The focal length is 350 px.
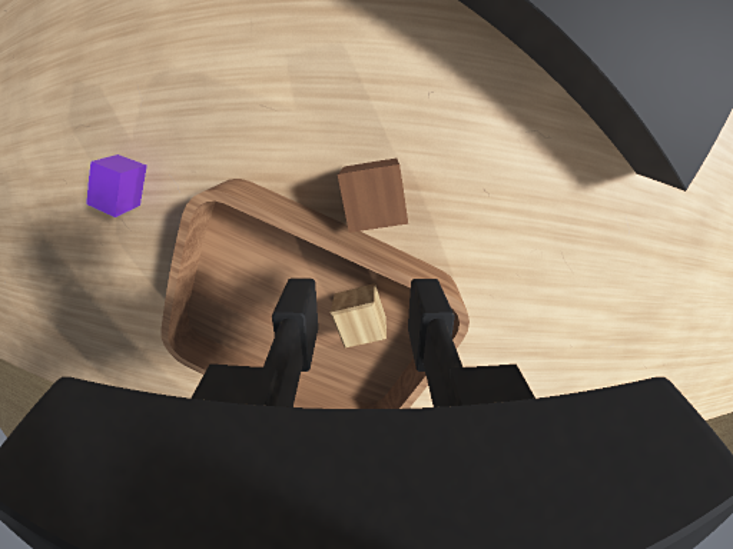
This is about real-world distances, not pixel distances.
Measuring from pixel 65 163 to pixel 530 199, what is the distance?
0.291 m

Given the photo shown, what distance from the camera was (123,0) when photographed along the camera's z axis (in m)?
0.122

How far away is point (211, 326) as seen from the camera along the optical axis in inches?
8.14

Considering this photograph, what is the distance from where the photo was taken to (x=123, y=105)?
0.494 ft

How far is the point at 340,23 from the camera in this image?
135 millimetres

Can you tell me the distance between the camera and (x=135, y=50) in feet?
0.449

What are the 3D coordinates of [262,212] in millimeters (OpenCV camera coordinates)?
(-45, -27, 147)

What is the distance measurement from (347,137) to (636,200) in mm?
173

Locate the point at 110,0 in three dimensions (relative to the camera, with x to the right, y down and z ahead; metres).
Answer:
(-0.152, -0.163, 0.121)

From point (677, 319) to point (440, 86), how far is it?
9.85 inches

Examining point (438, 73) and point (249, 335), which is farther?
point (249, 335)

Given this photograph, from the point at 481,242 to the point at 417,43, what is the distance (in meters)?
0.107

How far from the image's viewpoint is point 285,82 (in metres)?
0.148

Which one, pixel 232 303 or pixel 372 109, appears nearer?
pixel 372 109

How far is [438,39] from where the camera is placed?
0.449ft

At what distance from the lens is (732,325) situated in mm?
198
